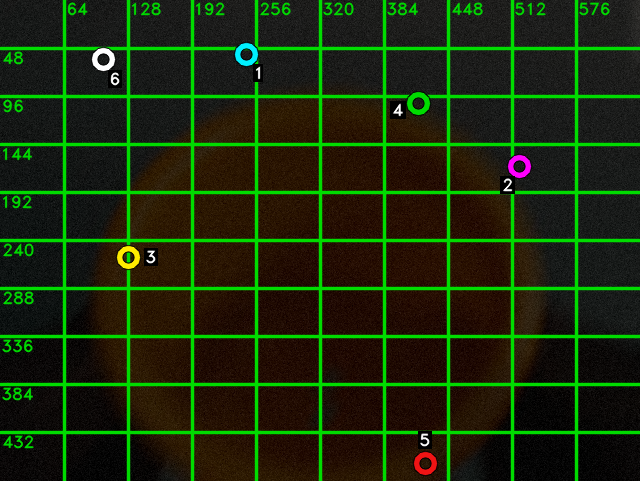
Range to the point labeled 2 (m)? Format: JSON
{"value_m": 0.233}
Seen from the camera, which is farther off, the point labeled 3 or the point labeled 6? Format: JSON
{"value": "point labeled 6"}
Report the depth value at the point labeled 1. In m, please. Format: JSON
{"value_m": 0.238}
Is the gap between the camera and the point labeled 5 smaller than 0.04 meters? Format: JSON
{"value": false}
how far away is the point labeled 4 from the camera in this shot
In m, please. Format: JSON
{"value_m": 0.237}
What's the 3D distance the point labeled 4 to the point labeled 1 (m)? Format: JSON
{"value_m": 0.049}
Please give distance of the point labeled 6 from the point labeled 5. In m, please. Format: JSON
{"value_m": 0.172}
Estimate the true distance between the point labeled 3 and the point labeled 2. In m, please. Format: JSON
{"value_m": 0.147}
